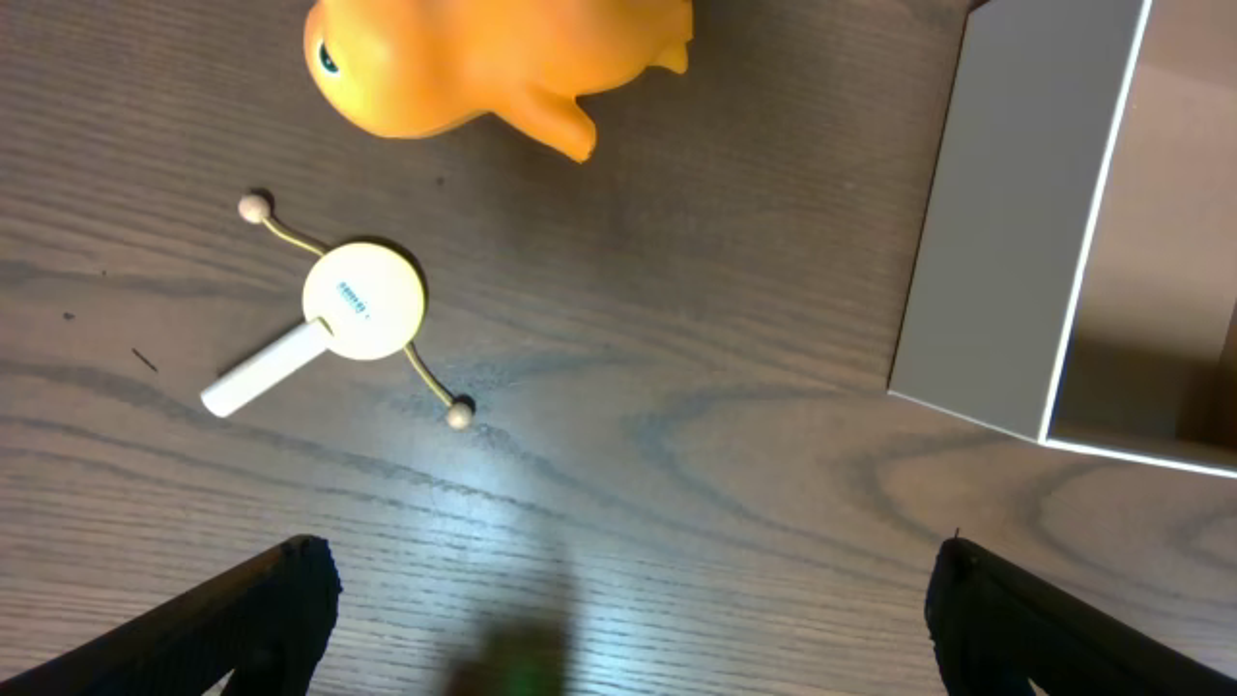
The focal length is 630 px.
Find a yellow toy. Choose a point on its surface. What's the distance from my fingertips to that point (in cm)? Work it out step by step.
Where the fingertips would meet: at (616, 571), depth ≈ 9.5 cm
Yellow toy: at (422, 64), depth ≈ 21.2 cm
Ahead = object depth - fingertip depth = 21.2 - 9.5 = 11.7 cm
Right of the fingertips ≈ -6.7 cm
Down from the fingertips ≈ -13.0 cm
Distance = √(ahead² + right² + down²) = √(11.7² + (-6.7)² + (-13.0)²) = 18.7 cm
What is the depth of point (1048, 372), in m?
0.221
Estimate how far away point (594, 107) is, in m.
0.280
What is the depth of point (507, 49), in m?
0.216
